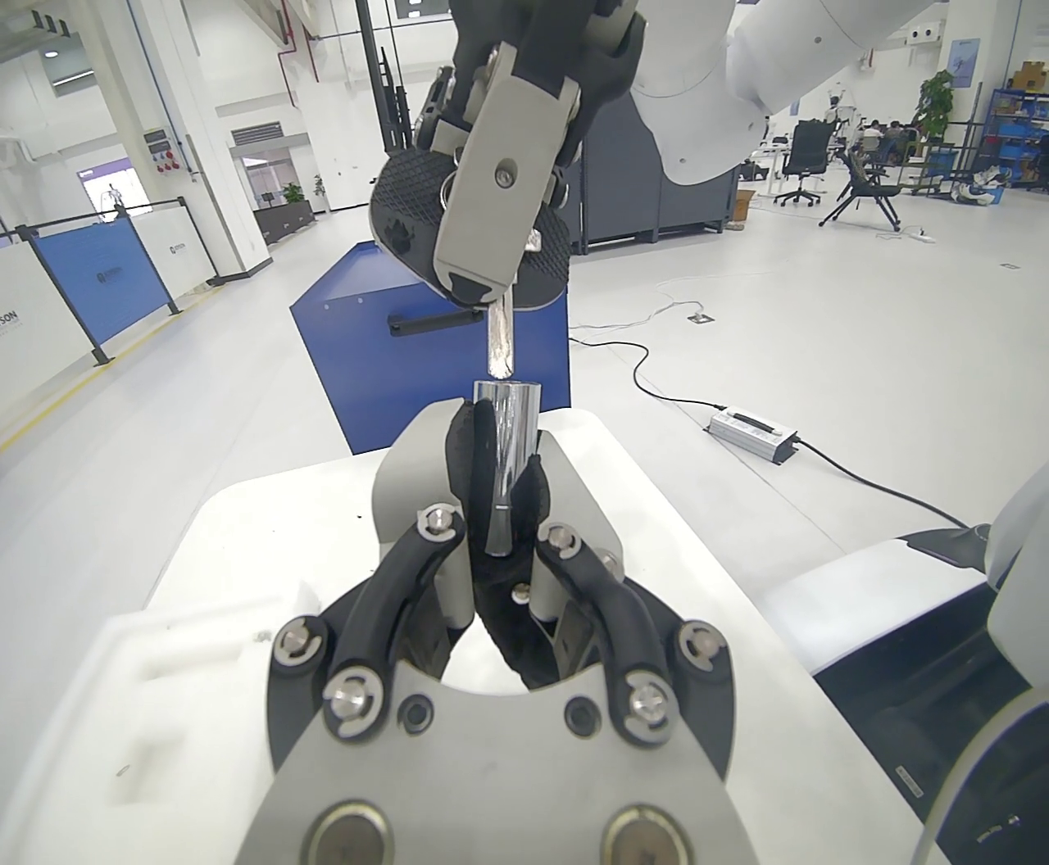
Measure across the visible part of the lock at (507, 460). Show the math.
Actual span ≈ 4.7 cm
Edge pixels: (507, 381), (507, 554)
Span in the image = 554 − 381 = 173 px
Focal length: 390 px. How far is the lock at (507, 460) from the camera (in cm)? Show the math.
Distance from the camera = focal length × actual span / span in the image = 390 × 4.7 / 173 = 10.6 cm
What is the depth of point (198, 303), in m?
4.64
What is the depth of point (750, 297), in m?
2.63
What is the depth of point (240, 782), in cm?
24.1
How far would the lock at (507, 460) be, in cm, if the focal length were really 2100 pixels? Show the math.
Distance from the camera = focal length × actual span / span in the image = 2100 × 4.7 / 173 = 57.1 cm
